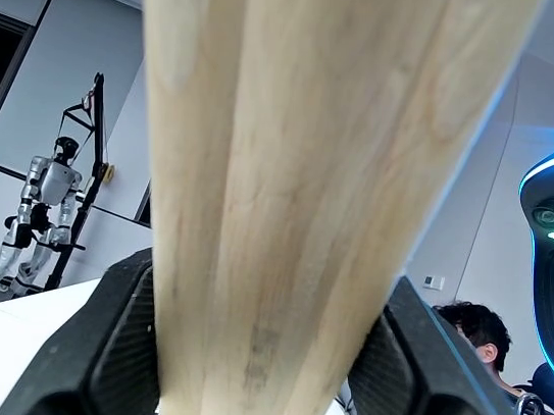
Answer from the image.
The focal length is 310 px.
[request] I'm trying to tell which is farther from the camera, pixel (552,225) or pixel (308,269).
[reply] pixel (552,225)
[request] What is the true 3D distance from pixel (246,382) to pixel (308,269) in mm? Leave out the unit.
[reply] 32
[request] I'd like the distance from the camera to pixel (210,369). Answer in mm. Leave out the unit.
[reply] 67
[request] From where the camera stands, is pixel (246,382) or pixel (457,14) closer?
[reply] pixel (457,14)
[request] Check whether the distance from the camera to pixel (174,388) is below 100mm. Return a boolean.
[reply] true
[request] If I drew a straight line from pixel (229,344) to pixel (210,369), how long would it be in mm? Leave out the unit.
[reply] 9
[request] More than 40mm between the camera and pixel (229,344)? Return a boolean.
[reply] true
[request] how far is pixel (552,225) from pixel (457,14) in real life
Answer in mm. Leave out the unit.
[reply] 185
